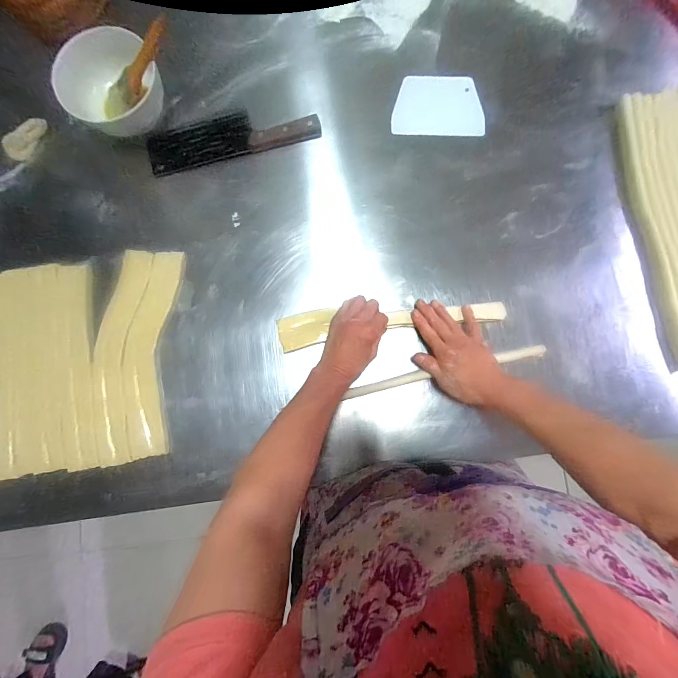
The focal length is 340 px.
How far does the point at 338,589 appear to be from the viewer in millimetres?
210

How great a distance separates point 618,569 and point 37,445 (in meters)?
0.715

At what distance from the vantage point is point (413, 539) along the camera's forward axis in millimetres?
214

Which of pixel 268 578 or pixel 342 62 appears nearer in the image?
pixel 268 578

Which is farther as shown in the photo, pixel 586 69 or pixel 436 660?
pixel 586 69

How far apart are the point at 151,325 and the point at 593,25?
90.5 centimetres

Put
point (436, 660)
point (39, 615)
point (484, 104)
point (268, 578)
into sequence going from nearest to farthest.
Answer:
point (436, 660), point (268, 578), point (484, 104), point (39, 615)

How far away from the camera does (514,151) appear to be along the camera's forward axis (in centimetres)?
55.5

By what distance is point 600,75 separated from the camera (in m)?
0.573

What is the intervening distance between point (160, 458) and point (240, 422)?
0.430 feet

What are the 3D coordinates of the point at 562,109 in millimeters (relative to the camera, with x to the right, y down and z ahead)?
(369, -380, 565)

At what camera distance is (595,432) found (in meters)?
0.327

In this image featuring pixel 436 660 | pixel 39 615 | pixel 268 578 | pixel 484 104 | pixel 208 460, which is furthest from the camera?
pixel 39 615

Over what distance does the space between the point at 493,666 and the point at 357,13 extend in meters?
0.848

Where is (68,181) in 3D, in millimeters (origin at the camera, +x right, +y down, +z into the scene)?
(-489, -284, 618)

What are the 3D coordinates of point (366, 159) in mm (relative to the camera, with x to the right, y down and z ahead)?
(45, -290, 553)

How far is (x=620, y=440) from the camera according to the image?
0.312 meters

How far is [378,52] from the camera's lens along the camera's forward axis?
0.589m

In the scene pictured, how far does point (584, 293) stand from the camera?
538 mm

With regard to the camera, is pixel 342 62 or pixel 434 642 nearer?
pixel 434 642

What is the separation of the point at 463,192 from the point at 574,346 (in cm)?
29.8

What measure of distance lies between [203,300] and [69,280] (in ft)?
0.726

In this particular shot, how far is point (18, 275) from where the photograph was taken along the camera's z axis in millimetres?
551
